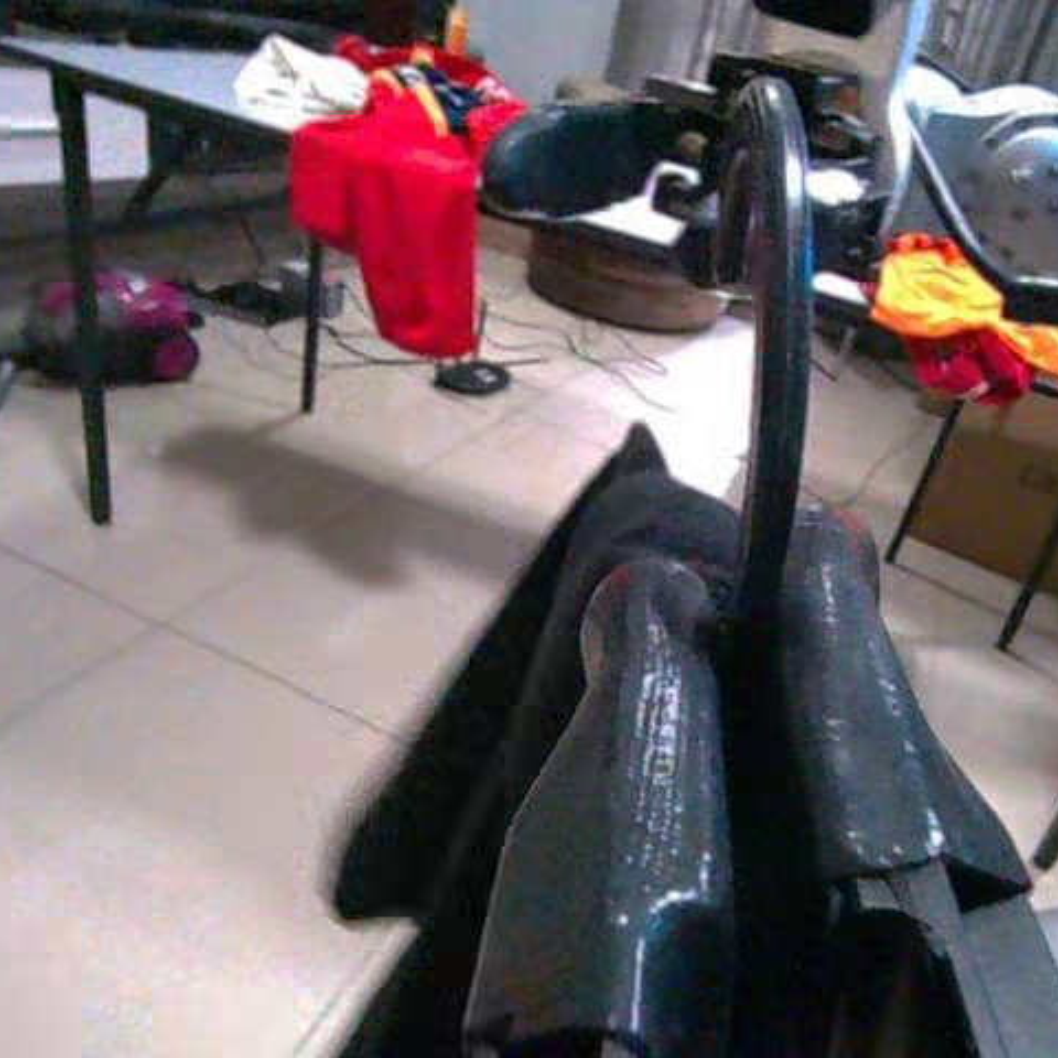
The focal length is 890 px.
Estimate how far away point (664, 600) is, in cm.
7.8
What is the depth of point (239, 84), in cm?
109.2
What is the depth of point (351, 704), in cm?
113.8
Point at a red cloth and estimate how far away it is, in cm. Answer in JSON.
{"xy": [384, 188], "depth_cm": 98.2}
